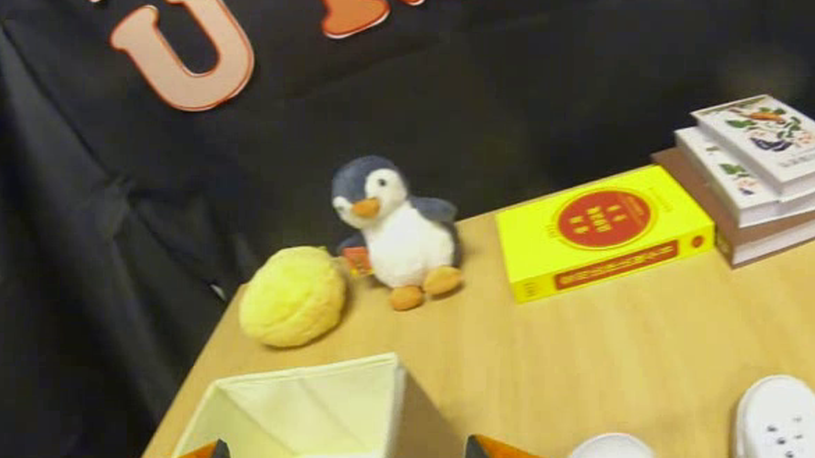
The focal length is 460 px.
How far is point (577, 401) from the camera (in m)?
0.371
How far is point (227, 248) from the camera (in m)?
1.120
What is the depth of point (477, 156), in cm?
78.1
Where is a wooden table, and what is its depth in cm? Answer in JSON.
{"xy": [690, 341], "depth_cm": 34.5}
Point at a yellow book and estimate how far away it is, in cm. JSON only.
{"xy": [605, 233], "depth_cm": 49.5}
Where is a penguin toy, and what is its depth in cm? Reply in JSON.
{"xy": [400, 233], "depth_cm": 59.6}
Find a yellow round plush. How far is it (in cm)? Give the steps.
Location: (293, 295)
Endpoints: (238, 297), (347, 297)
Size in pixels = 347 - 238 = 109 px
Real size ≈ 15.7 cm
Distance from the camera = focal length × real size / size in pixels = 460 × 15.7 / 109 = 66.3 cm
